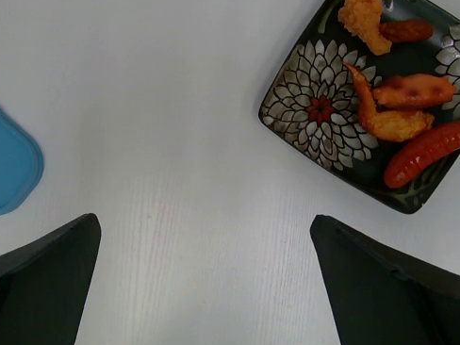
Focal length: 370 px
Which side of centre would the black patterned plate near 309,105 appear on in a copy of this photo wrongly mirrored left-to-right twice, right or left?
Right
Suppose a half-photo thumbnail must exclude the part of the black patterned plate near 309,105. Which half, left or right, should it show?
Left
